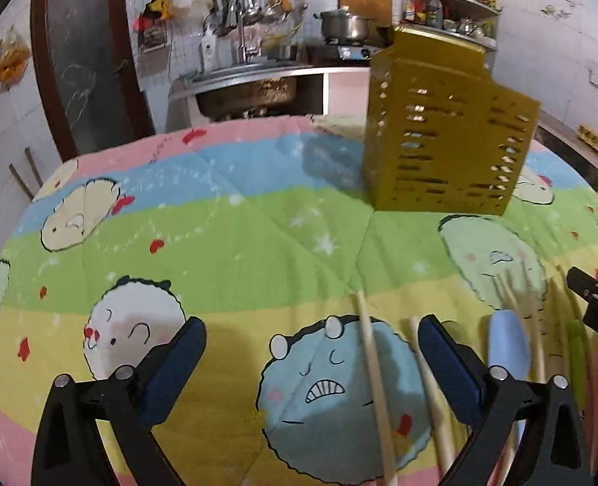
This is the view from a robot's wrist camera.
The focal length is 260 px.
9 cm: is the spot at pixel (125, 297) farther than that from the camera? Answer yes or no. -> Yes.
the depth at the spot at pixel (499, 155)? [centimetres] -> 16.9 cm.
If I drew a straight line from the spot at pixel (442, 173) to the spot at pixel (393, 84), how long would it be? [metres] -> 0.089 m.
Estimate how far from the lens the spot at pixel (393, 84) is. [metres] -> 0.144 m.
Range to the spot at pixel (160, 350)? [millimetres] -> 79 mm.
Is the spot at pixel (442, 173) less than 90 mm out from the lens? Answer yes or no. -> No.
